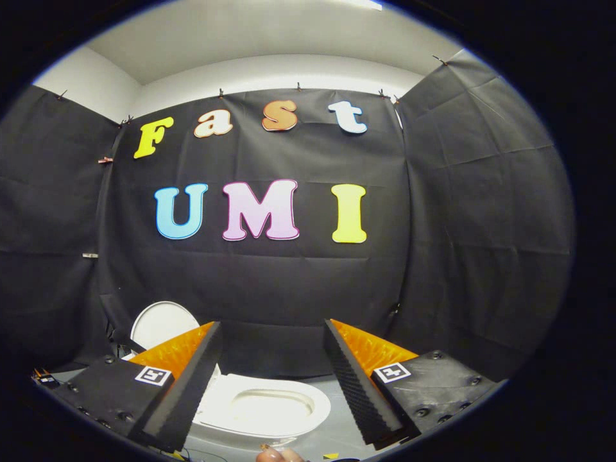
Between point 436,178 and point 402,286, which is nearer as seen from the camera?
point 436,178

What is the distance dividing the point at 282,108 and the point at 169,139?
71.9 cm

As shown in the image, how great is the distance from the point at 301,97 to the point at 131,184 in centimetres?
121.2

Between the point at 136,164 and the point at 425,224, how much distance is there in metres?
1.688

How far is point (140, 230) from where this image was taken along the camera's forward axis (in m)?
0.894

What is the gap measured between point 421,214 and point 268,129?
2.998 feet

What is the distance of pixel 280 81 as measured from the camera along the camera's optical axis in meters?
1.021

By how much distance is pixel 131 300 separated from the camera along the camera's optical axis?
0.865 m

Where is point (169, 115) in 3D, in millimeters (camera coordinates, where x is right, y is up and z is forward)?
(-899, 933, 949)

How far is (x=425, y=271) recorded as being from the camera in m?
0.827

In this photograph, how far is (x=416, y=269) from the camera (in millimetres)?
872

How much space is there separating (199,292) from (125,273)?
56.5 centimetres

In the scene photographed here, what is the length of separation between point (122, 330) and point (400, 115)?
2.392 meters

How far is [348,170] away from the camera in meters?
0.949

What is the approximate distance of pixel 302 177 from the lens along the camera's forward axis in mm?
942

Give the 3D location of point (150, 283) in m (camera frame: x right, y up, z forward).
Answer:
(-0.886, -0.352, 0.889)

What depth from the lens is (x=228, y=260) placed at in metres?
0.917

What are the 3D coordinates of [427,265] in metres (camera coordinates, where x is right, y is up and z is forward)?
(0.556, -0.173, 0.822)

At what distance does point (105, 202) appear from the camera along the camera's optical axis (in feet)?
2.751

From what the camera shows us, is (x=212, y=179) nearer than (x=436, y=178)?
No
